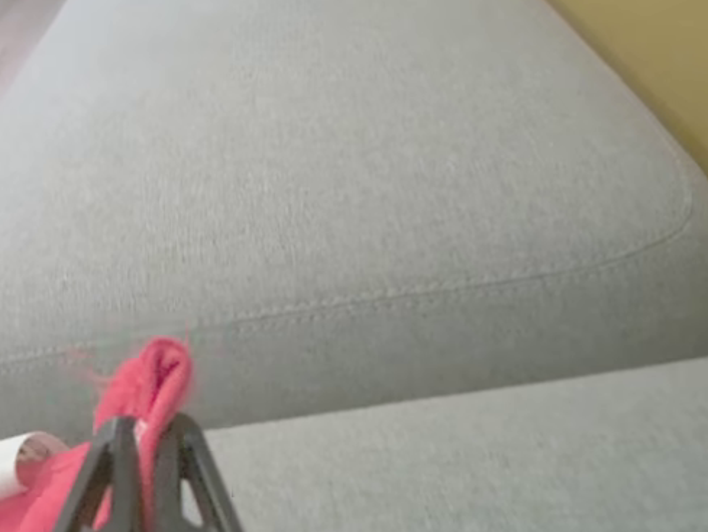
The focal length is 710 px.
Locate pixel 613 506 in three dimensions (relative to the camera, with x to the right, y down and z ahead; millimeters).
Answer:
(78, 74, 239)

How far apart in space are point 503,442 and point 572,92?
0.30m

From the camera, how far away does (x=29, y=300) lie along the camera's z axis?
0.41m

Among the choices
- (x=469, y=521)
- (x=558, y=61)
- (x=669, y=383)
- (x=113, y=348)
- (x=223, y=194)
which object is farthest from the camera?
(x=558, y=61)

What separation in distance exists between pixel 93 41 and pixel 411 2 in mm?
333

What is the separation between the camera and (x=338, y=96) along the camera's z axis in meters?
0.53

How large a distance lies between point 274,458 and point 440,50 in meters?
0.38

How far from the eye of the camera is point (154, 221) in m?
0.45

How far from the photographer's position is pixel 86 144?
1.784 feet

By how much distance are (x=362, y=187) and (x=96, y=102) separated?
0.29 m

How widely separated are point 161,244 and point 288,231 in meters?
0.08

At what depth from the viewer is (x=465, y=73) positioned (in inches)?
21.32

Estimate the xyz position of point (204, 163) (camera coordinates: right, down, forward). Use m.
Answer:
(-0.098, -0.070, 0.483)

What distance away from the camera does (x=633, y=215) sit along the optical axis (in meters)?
0.42

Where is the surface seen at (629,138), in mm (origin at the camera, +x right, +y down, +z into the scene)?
(147, -68, 472)

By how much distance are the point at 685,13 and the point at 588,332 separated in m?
0.26

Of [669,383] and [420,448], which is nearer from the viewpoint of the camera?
[420,448]

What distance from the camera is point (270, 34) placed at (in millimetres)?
651

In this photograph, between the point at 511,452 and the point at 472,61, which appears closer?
the point at 511,452

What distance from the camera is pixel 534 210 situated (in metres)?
0.42

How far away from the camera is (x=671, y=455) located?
0.26 metres

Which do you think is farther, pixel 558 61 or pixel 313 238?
pixel 558 61

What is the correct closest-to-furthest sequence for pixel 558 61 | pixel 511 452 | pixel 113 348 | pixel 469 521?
1. pixel 469 521
2. pixel 511 452
3. pixel 113 348
4. pixel 558 61
